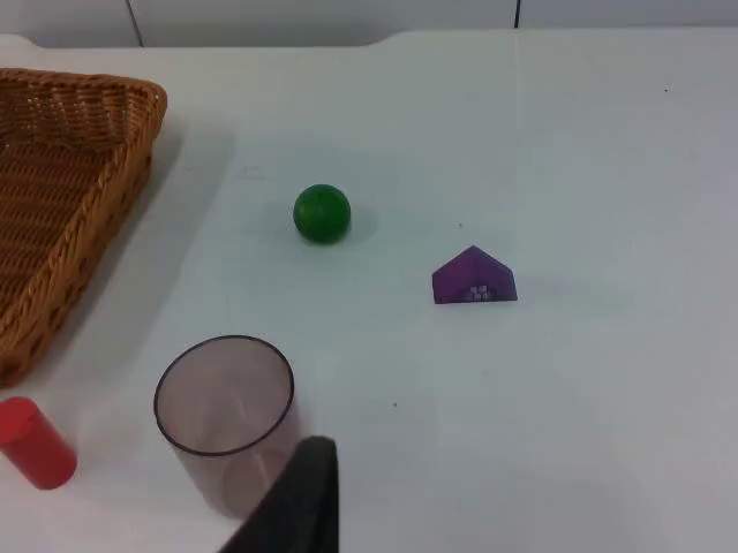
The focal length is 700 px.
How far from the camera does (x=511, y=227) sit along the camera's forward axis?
0.550 m

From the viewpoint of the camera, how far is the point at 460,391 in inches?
17.90

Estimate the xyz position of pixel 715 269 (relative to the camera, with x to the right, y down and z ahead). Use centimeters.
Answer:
(25.1, -2.0, 51.3)

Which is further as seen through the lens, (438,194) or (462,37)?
(462,37)

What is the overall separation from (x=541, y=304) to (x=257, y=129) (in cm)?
31.3

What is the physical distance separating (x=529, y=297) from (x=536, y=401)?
8.7cm

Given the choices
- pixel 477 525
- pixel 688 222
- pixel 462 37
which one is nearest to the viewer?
pixel 477 525

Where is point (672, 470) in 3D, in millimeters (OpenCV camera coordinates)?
(178, 102, 413)

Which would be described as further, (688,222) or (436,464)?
(688,222)

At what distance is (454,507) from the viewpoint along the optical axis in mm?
404

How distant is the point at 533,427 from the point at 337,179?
27.6 centimetres

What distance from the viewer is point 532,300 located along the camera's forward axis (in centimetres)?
50.2

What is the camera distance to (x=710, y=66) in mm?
681

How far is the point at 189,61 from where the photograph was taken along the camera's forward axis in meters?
0.728

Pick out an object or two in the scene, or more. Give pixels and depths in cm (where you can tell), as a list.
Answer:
- clear smoky cup (225, 415)
- green ball (322, 213): 52.3 cm
- triangular block (475, 279): 47.6 cm

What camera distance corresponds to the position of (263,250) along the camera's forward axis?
1.791 feet

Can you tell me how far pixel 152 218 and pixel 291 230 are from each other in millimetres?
116

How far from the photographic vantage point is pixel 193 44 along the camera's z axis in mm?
792
